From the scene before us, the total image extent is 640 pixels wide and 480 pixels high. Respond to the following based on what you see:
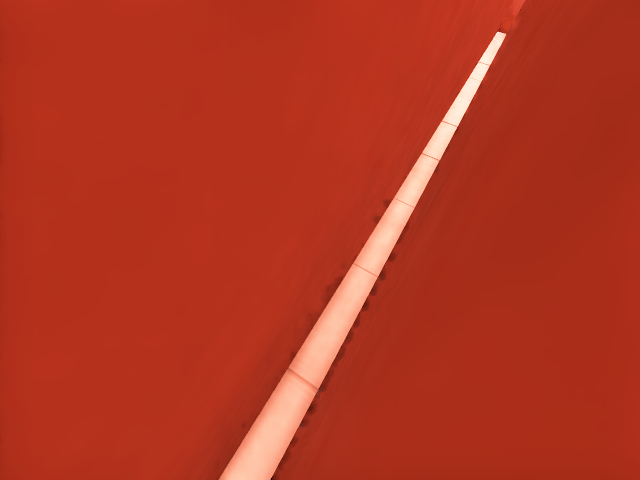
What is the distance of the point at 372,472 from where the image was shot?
0.07 metres

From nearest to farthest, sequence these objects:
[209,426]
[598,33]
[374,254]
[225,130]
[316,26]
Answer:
1. [598,33]
2. [225,130]
3. [316,26]
4. [209,426]
5. [374,254]

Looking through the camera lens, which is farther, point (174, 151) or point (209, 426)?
point (209, 426)

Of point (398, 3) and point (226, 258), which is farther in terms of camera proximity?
point (398, 3)

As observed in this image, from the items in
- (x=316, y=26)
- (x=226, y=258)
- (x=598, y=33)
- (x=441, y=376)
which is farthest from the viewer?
(x=226, y=258)

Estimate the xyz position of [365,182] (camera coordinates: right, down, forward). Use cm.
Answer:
(8.8, -11.1, 50.2)

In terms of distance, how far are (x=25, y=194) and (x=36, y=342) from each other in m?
0.06

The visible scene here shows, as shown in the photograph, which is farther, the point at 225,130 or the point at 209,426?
the point at 209,426

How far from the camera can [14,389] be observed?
0.320 ft

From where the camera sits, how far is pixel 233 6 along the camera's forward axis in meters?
0.10

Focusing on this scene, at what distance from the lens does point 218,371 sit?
11.28 inches

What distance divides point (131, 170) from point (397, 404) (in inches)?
4.83

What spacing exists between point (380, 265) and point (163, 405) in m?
1.02

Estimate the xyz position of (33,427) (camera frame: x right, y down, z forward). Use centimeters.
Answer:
(-12.5, 8.2, 11.3)

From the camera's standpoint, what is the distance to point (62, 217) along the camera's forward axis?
8.4 cm

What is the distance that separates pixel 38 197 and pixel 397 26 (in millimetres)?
315

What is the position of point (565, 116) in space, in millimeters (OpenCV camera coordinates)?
(70, -35, 74)

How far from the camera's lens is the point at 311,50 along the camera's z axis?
156 mm

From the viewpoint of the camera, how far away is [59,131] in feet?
0.24

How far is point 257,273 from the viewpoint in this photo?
9.82 inches

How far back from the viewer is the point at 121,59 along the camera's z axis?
0.08 m

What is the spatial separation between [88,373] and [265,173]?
142mm

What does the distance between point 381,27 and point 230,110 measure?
0.617 feet
